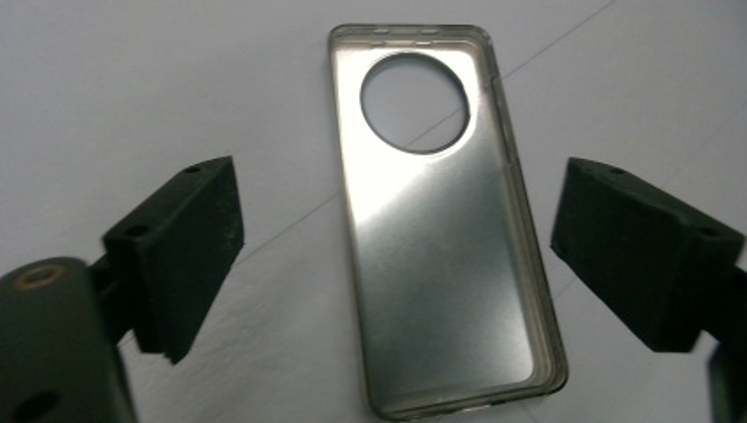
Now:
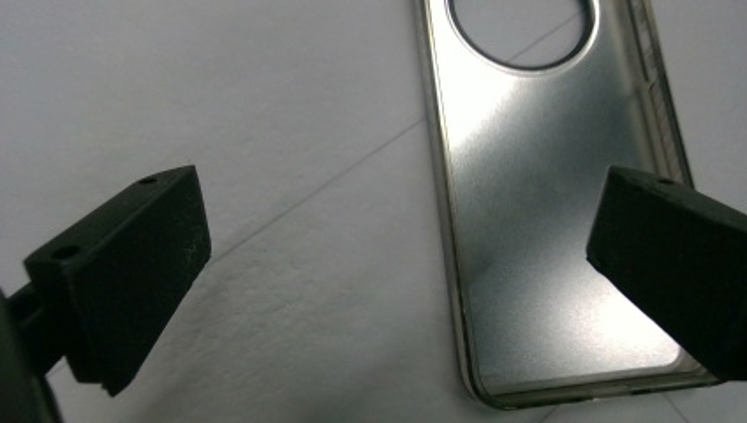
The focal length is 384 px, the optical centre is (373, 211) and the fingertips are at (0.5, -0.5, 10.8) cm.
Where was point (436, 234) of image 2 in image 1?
[346, 286]
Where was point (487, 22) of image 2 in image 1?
[389, 116]
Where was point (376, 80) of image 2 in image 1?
[300, 162]
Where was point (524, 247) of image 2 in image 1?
[415, 293]
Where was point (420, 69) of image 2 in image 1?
[335, 153]
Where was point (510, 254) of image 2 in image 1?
[404, 299]
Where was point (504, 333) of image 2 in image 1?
[399, 363]
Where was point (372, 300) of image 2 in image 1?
[295, 340]
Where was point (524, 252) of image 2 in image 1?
[415, 298]
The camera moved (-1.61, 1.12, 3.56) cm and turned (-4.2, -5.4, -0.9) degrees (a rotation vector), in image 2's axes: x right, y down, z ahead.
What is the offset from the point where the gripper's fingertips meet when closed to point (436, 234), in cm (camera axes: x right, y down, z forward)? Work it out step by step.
Same point in image 1: (346, 286)
Lens distortion: small
With the camera's turn undone = (346, 286) rotated by (4.2, 5.4, 0.9) degrees = (381, 257)
Shift in x = 381 - 436 = -55 px
Pixels from centre = 381 - 373 = 8 px
Depth = (focal length * move right - pixels from centre * move ahead) / shift = (384 * (-1.61) - 8 * 3.56) / (-55) = (-618.24 - 28.48) / (-55) = -646.72 / (-55) = 11.8 cm
Right of the camera = (x - centre x) * depth / focal length = (436 - 373) * 11.8 / 384 = 1.9 cm
Down from the camera = (y - centre y) * depth / focal length = (234 - 211) * 11.8 / 384 = 0.7 cm
Offset = (right, down, depth) - fingertips = (1.9, 0.7, 11.8) - (0.5, -0.5, 10.8) = (1.4, 1.2, 1.0) cm
Would the fingertips close on that exact spot? maybe
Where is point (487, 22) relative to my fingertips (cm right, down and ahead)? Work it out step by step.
Same point in image 1: (389, 116)
Lens distortion: small
With the camera's turn undone = (389, 116) rotated by (4.2, 5.4, 0.9) degrees = (428, 85)
Shift in y = 85 - 22 = 63 px
Pixels from centre = 85 - 211 = -126 px
Depth = (focal length * move down - pixels from centre * move ahead) / shift = (384 * 1.12 - (-126) * 3.56) / 63 = (430.08 - (-448.56)) / 63 = 878.64 / 63 = 13.9 cm
Right of the camera = (x - centre x) * depth / focal length = (487 - 373) * 13.9 / 384 = 4.1 cm
Down from the camera = (y - centre y) * depth / focal length = (22 - 211) * 13.9 / 384 = -6.8 cm
Offset = (right, down, depth) - fingertips = (4.1, -6.8, 13.9) - (0.5, -0.5, 10.8) = (3.6, -6.3, 3.1) cm
Would the fingertips close on that exact spot? no
